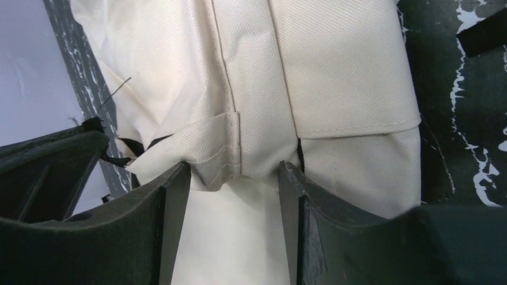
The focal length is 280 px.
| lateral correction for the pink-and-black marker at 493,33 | right |
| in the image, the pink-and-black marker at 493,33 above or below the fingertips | above |
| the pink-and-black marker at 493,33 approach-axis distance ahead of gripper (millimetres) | 20 |
